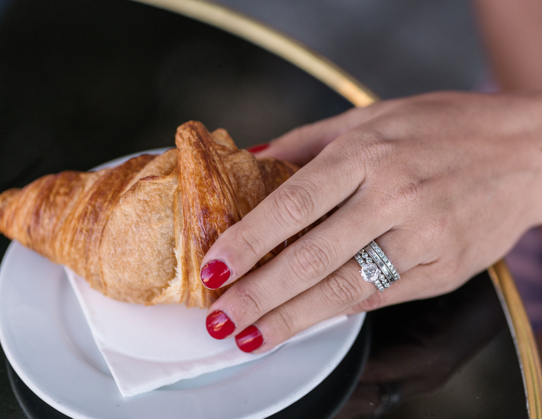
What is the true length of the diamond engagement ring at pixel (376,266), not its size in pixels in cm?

2.0 cm

